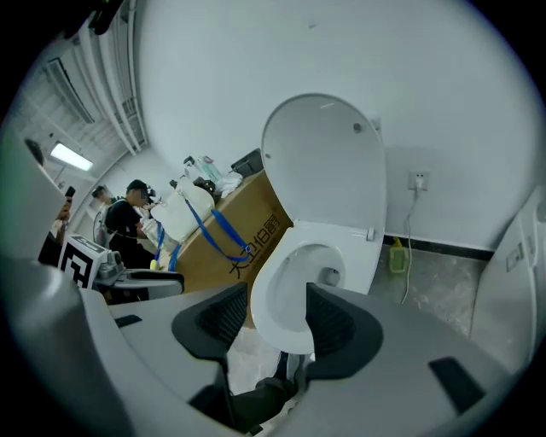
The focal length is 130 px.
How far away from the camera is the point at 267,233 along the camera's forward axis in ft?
2.083

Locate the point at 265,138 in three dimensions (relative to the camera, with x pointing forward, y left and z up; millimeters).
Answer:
(366, 28, 256)

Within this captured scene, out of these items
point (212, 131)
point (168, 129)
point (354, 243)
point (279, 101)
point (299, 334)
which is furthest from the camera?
point (168, 129)

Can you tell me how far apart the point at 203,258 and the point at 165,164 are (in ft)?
13.211

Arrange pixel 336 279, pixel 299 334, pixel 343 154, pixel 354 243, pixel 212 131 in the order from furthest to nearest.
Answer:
pixel 212 131 > pixel 336 279 > pixel 354 243 > pixel 299 334 > pixel 343 154

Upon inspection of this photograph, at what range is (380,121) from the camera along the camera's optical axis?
18.5 cm

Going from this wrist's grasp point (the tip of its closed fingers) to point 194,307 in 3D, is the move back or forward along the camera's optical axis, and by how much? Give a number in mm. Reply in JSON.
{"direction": "back", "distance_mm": 46}

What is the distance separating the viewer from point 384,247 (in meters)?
0.641

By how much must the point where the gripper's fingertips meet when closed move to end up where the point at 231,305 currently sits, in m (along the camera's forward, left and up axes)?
(-0.020, 0.026, -0.013)

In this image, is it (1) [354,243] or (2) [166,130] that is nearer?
(1) [354,243]

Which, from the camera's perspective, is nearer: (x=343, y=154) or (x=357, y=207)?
(x=343, y=154)

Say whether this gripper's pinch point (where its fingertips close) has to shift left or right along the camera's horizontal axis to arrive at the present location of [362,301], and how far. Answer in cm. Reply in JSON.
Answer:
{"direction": "right", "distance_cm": 6.2}

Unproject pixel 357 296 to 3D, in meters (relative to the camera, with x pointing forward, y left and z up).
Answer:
(0.071, -0.056, -0.052)

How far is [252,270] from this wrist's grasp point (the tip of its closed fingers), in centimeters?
53.1

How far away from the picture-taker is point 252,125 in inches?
23.78

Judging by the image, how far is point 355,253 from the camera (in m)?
0.343

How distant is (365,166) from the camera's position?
239mm

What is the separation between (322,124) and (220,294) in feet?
1.126

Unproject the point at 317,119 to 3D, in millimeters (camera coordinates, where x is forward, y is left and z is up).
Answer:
(238, -96, 227)

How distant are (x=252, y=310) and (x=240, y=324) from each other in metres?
0.364

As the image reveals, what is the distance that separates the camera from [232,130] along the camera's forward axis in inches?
28.04

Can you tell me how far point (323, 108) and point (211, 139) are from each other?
3.406ft

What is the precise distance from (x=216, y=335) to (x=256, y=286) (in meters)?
0.415

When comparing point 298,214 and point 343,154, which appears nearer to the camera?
point 343,154

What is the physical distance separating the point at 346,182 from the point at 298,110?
8.38 inches

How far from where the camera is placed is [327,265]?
1.809 ft

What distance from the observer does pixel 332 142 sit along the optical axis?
0.835ft
